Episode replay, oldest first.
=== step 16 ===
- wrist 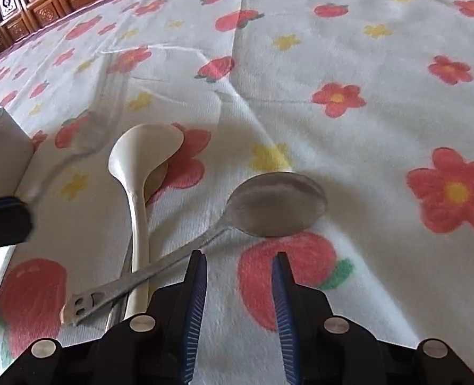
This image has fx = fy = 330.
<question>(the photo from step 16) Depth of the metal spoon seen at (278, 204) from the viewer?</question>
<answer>Looks like 166 mm.</answer>
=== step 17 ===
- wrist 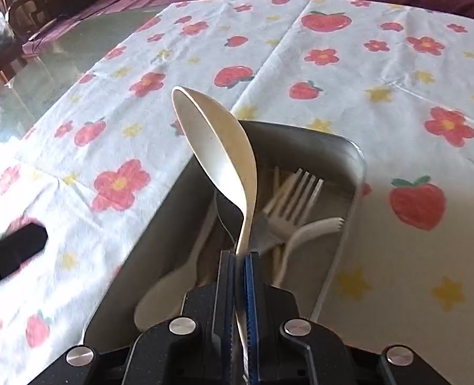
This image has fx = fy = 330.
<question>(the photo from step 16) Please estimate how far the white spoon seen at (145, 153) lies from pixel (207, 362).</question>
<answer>It comes to 129 mm.</answer>
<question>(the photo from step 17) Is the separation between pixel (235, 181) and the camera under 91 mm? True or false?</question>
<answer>false</answer>
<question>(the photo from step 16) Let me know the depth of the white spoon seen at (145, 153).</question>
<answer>Its depth is about 200 mm.</answer>
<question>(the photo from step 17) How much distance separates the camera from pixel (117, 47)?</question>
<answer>About 554 mm.</answer>
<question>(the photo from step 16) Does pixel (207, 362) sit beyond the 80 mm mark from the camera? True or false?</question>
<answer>true</answer>
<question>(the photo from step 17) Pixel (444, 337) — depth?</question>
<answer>167 mm, roughly.</answer>
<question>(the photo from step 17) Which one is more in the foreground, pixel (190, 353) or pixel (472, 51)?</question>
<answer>pixel (190, 353)</answer>
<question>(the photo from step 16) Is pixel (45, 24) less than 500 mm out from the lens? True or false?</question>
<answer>false</answer>
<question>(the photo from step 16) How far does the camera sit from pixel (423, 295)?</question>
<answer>It's about 119 mm away.</answer>
